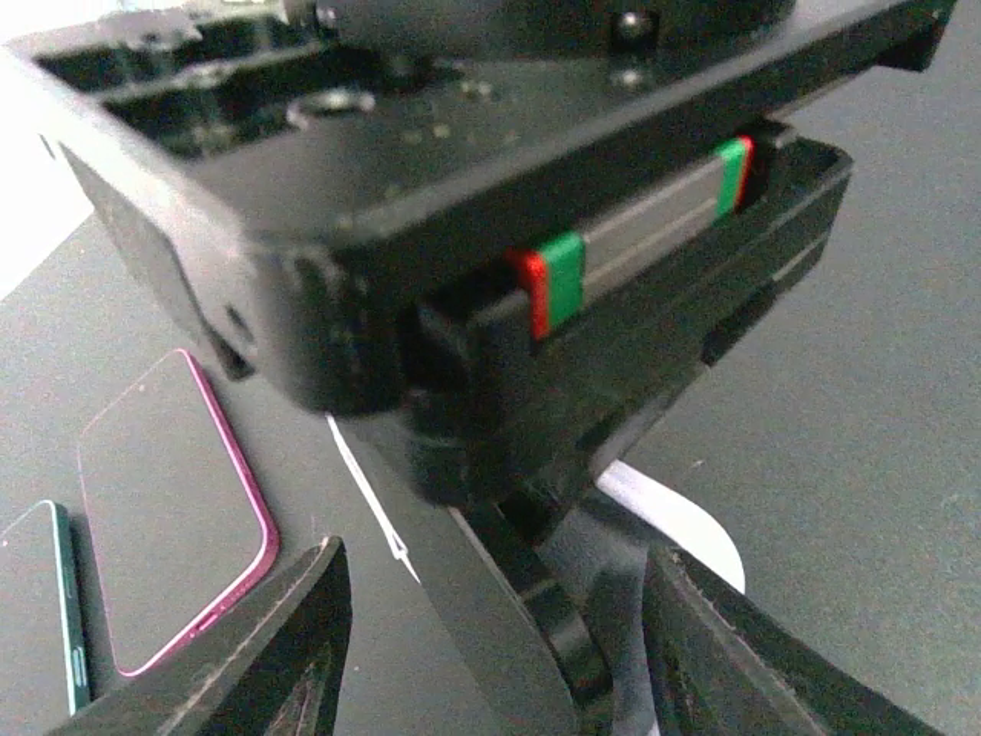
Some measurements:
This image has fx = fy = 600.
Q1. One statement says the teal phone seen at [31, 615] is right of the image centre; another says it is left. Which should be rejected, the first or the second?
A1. the first

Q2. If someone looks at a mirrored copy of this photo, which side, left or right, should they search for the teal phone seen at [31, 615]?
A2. right

